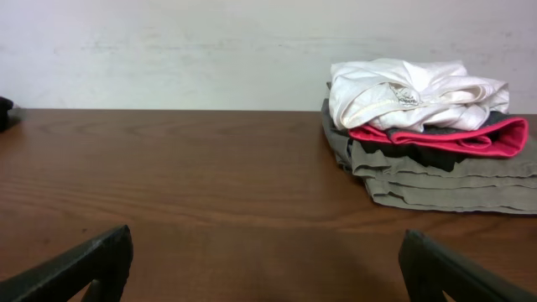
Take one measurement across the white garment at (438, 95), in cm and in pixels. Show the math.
True span ≈ 23.4 cm
Endpoints: (331, 92), (508, 98)
Span in pixels = √((508 − 331)² + (98 − 92)²) = 177 px
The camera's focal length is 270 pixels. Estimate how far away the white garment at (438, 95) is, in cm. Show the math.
Depth = focal length × true span / span in pixels = 270 × 23.4 / 177 = 35.7 cm
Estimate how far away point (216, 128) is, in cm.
54.8
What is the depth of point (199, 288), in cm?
25.7
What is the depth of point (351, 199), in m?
0.361
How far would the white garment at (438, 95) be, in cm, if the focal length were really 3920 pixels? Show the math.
Depth = focal length × true span / span in pixels = 3920 × 23.4 / 177 = 518.2 cm
